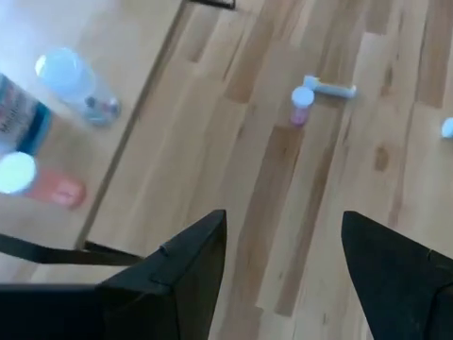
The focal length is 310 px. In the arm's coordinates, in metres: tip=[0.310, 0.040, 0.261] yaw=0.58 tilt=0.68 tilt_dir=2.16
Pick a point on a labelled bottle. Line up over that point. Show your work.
Labelled bottle: pixel (3, 116)
Spot straight below the gripper: (273, 262)
Error right in the picture ≈ -0.193 m
Error up in the picture ≈ 0.088 m
Picture right, in the arm's axes = (cos(yaw), sin(yaw)) = (cos(0.58), sin(0.58)) = (0.836, 0.548)
Picture up, in the arm's axes = (-sin(yaw), cos(yaw)) = (-0.548, 0.836)
Move = error right · picture right + error up · picture up = -0.193 · (0.836, 0.548) + 0.088 · (-0.548, 0.836) = (-0.210, -0.032) m
New position = tip + move = (0.310, 0.040) + (-0.210, -0.032) = (0.100, 0.008) m
Length of the move = √((-0.210)² + (-0.032)²) = 0.212 m
Lined up to begin with (within 0.02 m)? 0.212 ≥ 0.02, so no
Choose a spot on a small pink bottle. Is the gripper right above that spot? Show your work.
Small pink bottle: pixel (20, 178)
Spot straight below the gripper: (273, 262)
Error right in the picture ≈ -0.158 m
Error up in the picture ≈ 0.039 m
Picture right, in the arm's axes = (cos(yaw), sin(yaw)) = (cos(0.58), sin(0.58)) = (0.836, 0.548)
Picture up, in the arm's axes = (-sin(yaw), cos(yaw)) = (-0.548, 0.836)
Move = error right · picture right + error up · picture up = -0.158 · (0.836, 0.548) + 0.039 · (-0.548, 0.836) = (-0.153, -0.054) m
New position = tip + move = (0.310, 0.040) + (-0.153, -0.054) = (0.157, -0.014) m
Length of the move = √((-0.153)² + (-0.054)²) = 0.162 m
Lined up (within 0.02 m)? 0.162 ≥ 0.02, so no
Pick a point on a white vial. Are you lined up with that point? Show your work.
White vial: pixel (66, 75)
Spot straight below the gripper: (273, 262)
Error right in the picture ≈ -0.147 m
Error up in the picture ≈ 0.114 m
Picture right, in the arm's axes = (cos(yaw), sin(yaw)) = (cos(0.58), sin(0.58)) = (0.836, 0.548)
Picture up, in the arm's axes = (-sin(yaw), cos(yaw)) = (-0.548, 0.836)
Move = error right · picture right + error up · picture up = -0.147 · (0.836, 0.548) + 0.114 · (-0.548, 0.836) = (-0.185, 0.015) m
New position = tip + move = (0.310, 0.040) + (-0.185, 0.015) = (0.125, 0.055) m
Length of the move = √((-0.185)² + 0.015²) = 0.186 m
Lined up (within 0.02 m)? 0.186 ≥ 0.02, so no
